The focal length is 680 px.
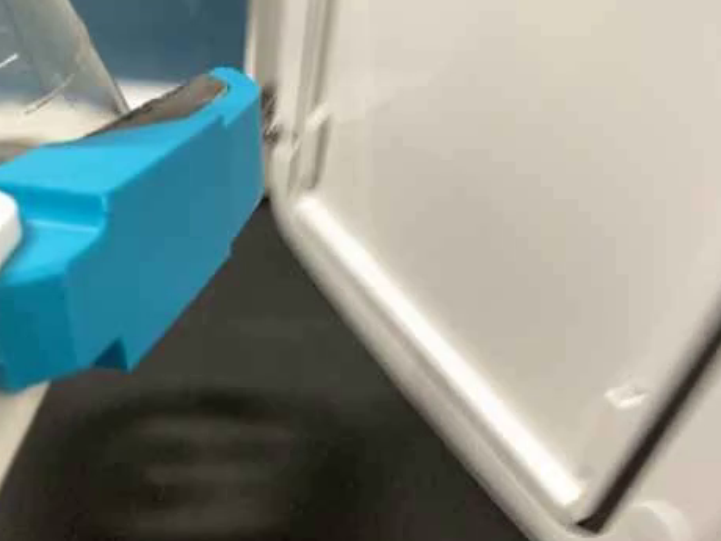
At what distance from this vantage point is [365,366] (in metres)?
0.317

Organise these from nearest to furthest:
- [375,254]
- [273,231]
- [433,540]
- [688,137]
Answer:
[688,137] < [433,540] < [375,254] < [273,231]

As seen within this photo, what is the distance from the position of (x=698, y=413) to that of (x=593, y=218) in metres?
0.058

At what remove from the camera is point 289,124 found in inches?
13.56

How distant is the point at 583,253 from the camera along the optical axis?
209 millimetres

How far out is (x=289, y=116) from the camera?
344 mm

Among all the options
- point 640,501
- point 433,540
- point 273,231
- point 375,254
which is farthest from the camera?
point 273,231

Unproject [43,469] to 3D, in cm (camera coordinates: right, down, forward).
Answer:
(-11.9, 7.4, 25.3)

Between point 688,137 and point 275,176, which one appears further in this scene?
point 275,176

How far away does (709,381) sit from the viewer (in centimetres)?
18.3

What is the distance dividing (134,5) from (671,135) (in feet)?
1.258

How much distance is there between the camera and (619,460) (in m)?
0.210

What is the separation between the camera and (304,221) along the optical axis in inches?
13.78

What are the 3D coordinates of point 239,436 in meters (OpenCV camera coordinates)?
(-0.049, 0.067, 0.277)

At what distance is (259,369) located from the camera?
30.6 centimetres

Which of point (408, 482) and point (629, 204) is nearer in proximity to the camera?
point (629, 204)

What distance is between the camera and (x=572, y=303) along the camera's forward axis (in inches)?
8.54

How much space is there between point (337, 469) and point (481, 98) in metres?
0.151

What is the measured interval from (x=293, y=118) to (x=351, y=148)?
1.89 inches

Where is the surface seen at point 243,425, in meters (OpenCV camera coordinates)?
(-0.048, 0.064, 0.282)

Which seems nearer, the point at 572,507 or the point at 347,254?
the point at 572,507

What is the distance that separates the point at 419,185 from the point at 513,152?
5.4 cm

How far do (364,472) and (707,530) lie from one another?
12.1 cm
